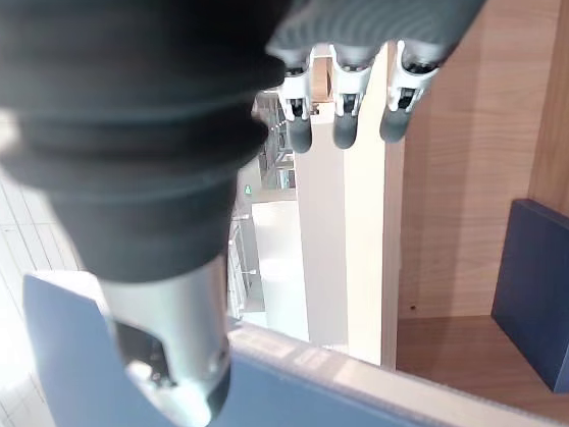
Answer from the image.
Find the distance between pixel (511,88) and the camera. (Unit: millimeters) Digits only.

430

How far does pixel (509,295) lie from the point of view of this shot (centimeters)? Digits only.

46.8

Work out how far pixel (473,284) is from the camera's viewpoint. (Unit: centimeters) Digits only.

50.0

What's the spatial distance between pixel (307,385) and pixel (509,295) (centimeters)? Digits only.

48.8

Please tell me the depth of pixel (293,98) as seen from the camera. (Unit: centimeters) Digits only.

15.6

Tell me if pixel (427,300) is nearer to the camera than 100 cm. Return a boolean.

True

